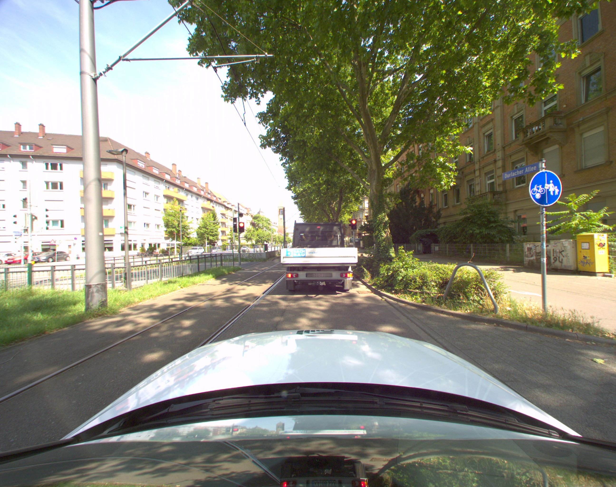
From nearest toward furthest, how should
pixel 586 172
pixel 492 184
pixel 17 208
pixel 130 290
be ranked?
1. pixel 130 290
2. pixel 586 172
3. pixel 492 184
4. pixel 17 208

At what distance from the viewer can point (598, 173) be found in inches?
487

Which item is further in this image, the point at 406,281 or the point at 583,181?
the point at 583,181

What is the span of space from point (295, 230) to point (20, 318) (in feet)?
22.9

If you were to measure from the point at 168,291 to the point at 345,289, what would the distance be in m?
5.64

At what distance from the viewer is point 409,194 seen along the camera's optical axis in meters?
26.8

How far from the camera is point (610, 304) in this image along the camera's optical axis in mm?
4740

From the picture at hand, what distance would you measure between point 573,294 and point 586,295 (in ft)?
0.74

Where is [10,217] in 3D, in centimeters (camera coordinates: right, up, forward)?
(-4403, 359, 3361)

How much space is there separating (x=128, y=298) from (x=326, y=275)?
5433 mm

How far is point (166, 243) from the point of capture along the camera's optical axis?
141 feet

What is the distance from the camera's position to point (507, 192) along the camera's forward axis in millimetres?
18191

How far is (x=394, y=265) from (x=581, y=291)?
457cm

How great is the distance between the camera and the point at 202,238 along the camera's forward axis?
153 ft

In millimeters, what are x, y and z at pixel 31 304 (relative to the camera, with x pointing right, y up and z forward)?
(-6768, -1472, 5556)

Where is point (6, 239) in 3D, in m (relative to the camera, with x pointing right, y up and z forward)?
(-44.55, 0.38, 33.52)

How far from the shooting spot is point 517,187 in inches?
683

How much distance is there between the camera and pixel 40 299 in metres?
5.87

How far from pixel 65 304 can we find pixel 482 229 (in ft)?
56.8

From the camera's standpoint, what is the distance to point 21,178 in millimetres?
33913

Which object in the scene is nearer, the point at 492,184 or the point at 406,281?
the point at 406,281

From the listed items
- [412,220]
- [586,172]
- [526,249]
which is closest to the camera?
[526,249]

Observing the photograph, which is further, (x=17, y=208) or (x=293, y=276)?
(x=17, y=208)
